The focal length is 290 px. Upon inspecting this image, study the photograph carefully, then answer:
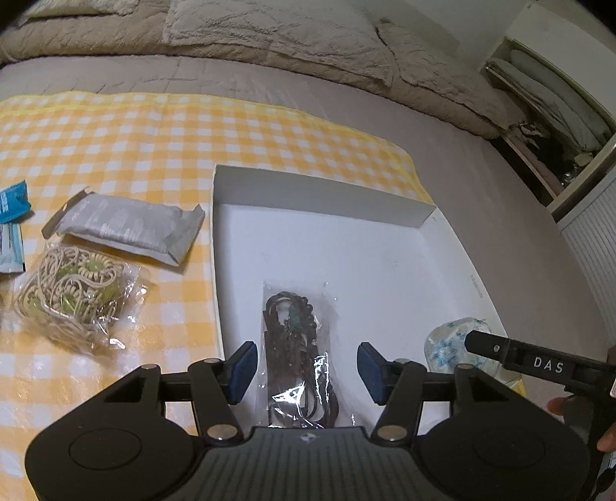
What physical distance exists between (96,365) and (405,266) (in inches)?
13.65

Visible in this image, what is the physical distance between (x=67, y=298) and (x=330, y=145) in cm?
43.7

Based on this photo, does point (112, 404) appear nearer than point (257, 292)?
Yes

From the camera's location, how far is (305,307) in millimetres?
245

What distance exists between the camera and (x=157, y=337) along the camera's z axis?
0.195 metres

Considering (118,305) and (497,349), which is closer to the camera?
(497,349)

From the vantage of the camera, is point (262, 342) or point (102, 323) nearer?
point (102, 323)

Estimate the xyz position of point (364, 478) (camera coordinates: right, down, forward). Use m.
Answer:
(0.011, 0.039, 0.046)

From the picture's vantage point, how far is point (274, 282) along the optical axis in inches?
10.27

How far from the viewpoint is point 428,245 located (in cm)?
39.8

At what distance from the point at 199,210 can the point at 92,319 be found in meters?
0.154

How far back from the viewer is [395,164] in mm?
509

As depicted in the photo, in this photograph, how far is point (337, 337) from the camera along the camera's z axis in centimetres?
25.5

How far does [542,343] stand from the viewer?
41.1 cm

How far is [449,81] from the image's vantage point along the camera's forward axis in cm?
80.6

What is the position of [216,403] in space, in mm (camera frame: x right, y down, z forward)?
(-26, 35, 73)

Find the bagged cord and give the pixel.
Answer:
[298, 347]

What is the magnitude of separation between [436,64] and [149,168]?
1.080m
